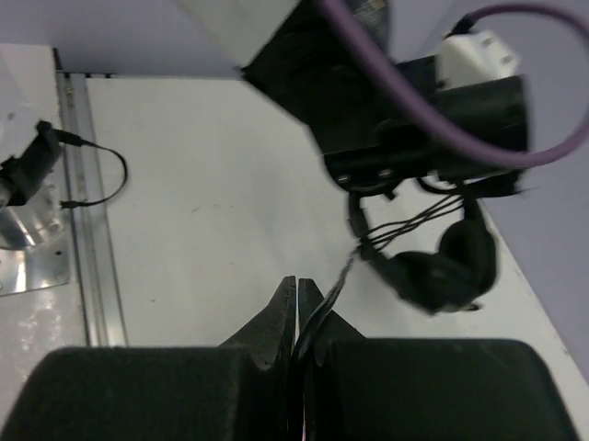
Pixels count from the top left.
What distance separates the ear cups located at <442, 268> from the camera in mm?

388

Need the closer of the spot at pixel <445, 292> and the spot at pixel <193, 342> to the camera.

spot at pixel <445, 292>

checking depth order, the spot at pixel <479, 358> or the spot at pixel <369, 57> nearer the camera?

spot at pixel <479, 358>

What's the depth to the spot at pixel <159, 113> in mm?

582

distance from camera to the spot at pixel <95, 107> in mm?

547

